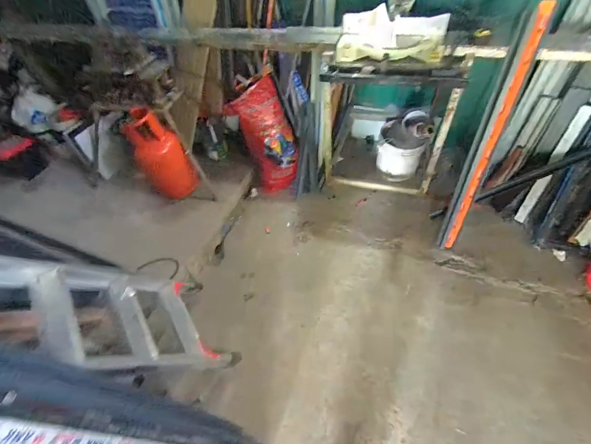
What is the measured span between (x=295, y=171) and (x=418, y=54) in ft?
3.06

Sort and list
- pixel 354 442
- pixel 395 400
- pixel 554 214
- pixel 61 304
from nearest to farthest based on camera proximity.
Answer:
pixel 61 304, pixel 354 442, pixel 395 400, pixel 554 214

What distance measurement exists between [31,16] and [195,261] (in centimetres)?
178.1

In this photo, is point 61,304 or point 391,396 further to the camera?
point 391,396

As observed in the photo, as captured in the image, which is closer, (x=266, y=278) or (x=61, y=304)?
(x=61, y=304)

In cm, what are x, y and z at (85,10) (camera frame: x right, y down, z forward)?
(-130.7, -131.5, 181.2)

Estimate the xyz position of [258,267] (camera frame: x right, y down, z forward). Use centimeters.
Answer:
(-21.6, 26.4, 170.0)

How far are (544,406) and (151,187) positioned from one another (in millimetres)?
2356

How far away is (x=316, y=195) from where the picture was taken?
201.0 cm

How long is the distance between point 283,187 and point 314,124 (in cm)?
44.4

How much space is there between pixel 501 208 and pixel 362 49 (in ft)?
3.81

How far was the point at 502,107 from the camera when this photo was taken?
1231 mm

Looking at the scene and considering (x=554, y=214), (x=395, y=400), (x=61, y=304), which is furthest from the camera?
(x=554, y=214)

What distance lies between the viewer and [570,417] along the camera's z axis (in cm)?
126.7

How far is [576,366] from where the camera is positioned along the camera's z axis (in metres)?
1.31

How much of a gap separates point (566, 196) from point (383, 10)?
1313 millimetres

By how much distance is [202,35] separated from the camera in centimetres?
168.3

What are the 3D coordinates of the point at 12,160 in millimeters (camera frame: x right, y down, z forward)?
(-1853, -405, 1912)

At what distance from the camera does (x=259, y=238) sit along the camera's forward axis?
1.77 metres

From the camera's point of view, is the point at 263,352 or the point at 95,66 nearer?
the point at 263,352

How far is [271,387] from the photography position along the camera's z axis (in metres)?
1.34

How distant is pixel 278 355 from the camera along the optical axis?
140.1cm

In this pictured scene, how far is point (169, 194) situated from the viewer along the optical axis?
191.7cm
